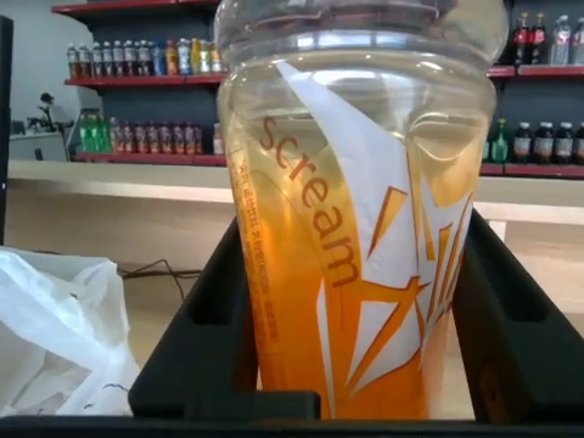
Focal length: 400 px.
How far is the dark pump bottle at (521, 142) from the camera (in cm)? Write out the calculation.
True size ≈ 16.6 cm
Endpoints: (521, 122), (521, 162)
Size in pixels = 162 - 122 = 40 px
Depth = focal length * true size / size in pixels = 400 * 16.6 / 40 = 166.0 cm
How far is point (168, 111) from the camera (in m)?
2.04
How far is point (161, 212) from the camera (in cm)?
55.6
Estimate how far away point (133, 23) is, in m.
2.01
